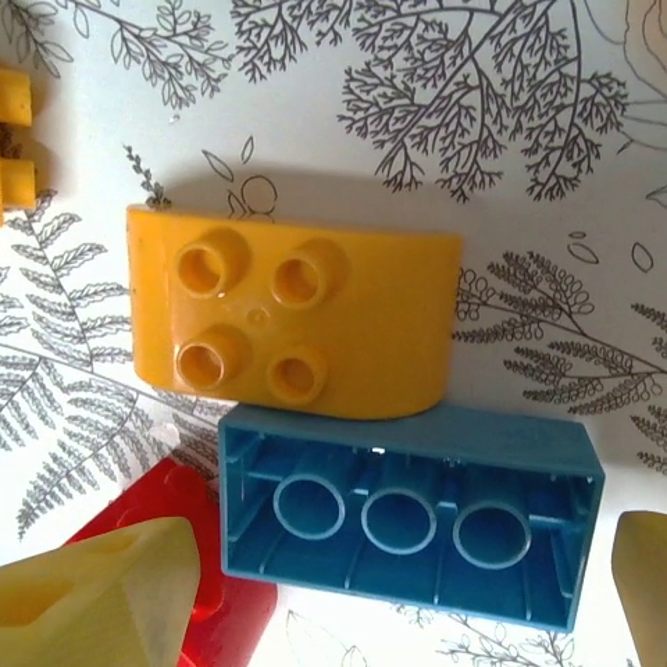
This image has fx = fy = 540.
[request] When the upside-down light blue brick at (409, 521) is spotted after the studded yellow brick at (291, 327) during a straight side-to-side glance across the photo, toward which side, left or right, is the glance moving?
[reply] Right
[request] Trimming a strip off just one side edge, which side, right or left, would you crop to cut out the studded yellow brick at (291, 327) but keep the upside-down light blue brick at (409, 521)?
[reply] Left
